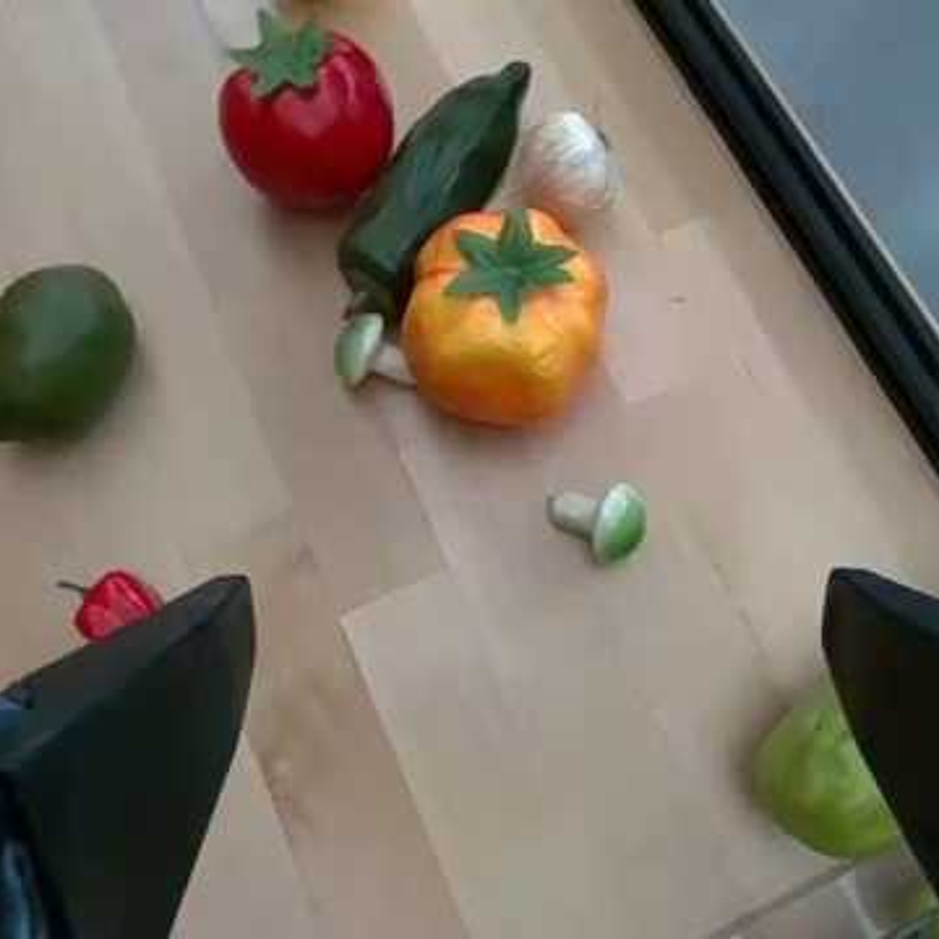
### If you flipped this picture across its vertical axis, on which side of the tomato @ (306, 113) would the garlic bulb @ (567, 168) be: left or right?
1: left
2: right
1

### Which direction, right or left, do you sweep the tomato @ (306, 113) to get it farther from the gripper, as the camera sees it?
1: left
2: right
1

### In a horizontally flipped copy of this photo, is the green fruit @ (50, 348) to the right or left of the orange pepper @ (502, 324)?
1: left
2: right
2

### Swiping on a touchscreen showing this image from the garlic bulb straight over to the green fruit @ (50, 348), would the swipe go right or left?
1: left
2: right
1

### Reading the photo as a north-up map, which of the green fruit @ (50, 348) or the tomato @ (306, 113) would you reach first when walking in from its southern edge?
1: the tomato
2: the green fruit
2

